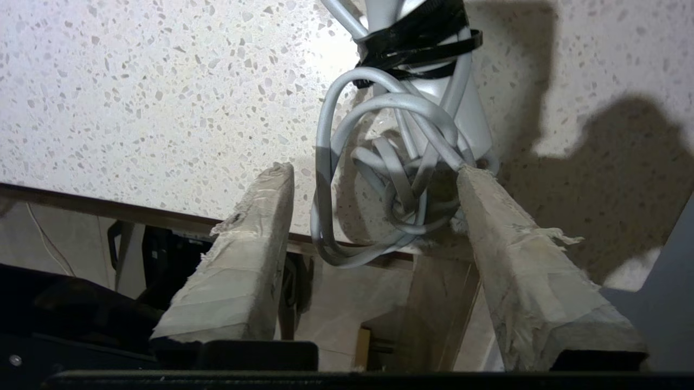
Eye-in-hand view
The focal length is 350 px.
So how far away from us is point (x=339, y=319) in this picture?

1.393 m

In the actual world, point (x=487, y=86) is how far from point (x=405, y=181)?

0.069 m

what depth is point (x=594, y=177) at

0.186 m

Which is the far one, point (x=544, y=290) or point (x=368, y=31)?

point (x=368, y=31)

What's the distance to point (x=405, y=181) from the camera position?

0.157 m

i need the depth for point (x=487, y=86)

0.177 m

